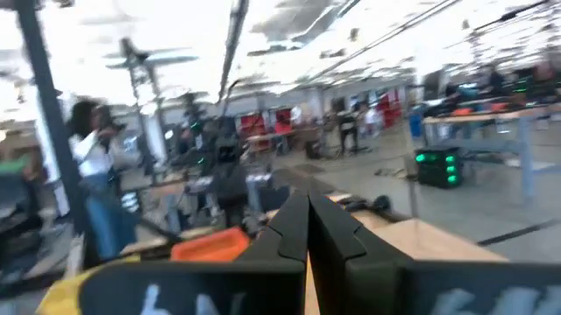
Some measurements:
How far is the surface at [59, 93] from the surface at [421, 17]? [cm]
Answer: approx. 516.6cm
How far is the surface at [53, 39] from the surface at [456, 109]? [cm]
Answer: approx. 538.2cm
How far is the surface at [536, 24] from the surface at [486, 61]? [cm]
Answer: approx. 66.1cm
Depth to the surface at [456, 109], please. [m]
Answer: approx. 3.408m
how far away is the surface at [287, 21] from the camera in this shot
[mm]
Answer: approx. 4412mm
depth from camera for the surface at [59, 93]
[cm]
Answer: approx. 67.0cm
